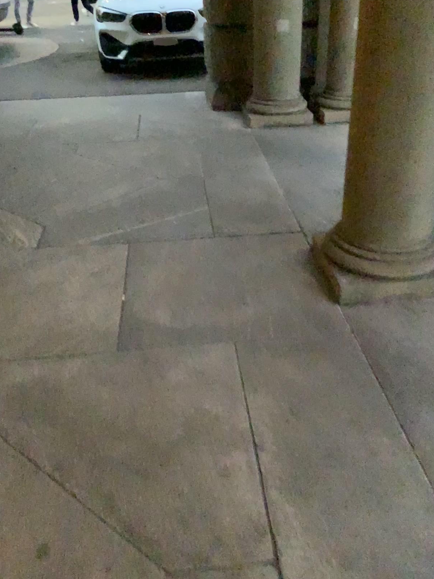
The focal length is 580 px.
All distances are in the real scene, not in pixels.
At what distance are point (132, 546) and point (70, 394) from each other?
698 millimetres

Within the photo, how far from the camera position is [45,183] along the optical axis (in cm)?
405

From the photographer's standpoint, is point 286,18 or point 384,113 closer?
point 384,113

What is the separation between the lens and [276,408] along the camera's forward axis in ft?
6.76

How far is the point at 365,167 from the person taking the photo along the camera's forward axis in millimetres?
2471

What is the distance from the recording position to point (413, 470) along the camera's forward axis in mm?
1805

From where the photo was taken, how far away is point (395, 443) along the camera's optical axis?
1.90m

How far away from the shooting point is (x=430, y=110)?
7.44 ft

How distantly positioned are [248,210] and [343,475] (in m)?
2.07

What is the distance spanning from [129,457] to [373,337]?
1.12 metres

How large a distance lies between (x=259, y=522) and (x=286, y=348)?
825 millimetres

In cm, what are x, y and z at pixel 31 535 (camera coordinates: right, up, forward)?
(-52, -69, 166)

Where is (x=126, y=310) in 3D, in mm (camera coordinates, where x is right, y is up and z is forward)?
(-407, -96, 2620)

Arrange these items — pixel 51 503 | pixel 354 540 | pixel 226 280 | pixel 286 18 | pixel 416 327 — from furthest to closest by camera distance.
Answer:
pixel 286 18, pixel 226 280, pixel 416 327, pixel 51 503, pixel 354 540

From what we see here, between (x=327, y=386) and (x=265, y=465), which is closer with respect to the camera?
(x=265, y=465)

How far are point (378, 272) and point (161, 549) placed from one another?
157cm

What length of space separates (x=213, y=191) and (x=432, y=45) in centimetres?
191

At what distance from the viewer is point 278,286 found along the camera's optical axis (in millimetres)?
2783

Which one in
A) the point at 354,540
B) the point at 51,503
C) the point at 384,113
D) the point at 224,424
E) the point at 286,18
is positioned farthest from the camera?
the point at 286,18

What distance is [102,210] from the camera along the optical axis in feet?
11.8

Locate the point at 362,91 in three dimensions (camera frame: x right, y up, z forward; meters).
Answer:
(0.60, 0.81, 2.32)

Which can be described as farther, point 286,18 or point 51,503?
point 286,18

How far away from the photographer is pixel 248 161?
14.2ft
